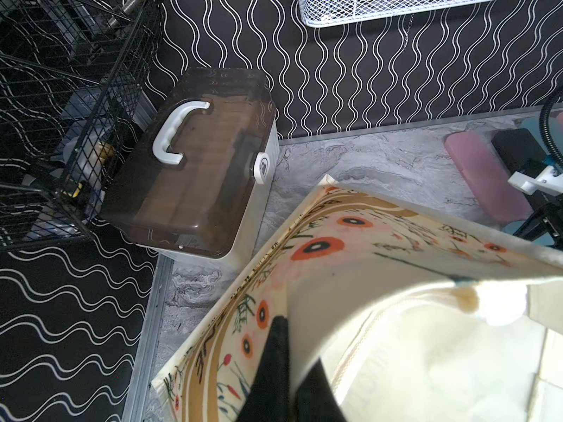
ok so the brown-lidded white box located at 198,164 and the point at 459,64, which one is further away from the camera in this shot

the point at 459,64

ok so the point at 378,55 and the point at 252,388, which one is further away from the camera in this shot

the point at 378,55

ok so the point at 413,57 and the point at 453,121, which one is further away from the camera in this shot

the point at 453,121

